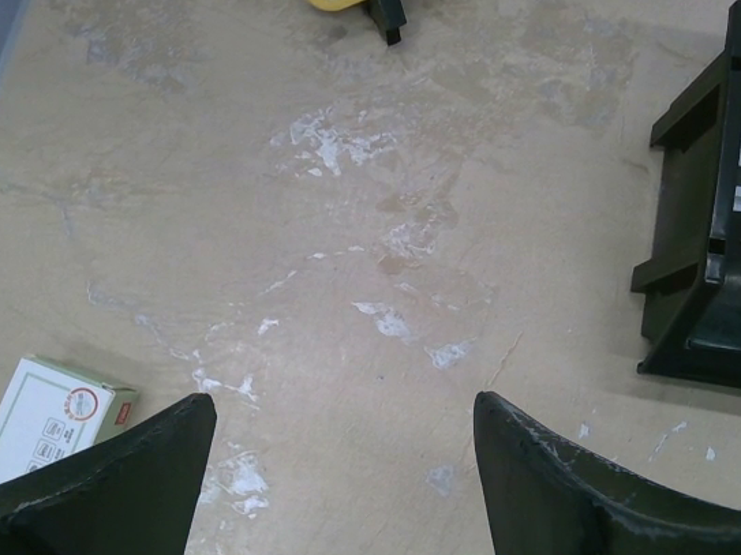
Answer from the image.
Prompt: my fingertips and the small red-and-white box near (44, 422): how far apart?
Response: approx. 21.0 cm

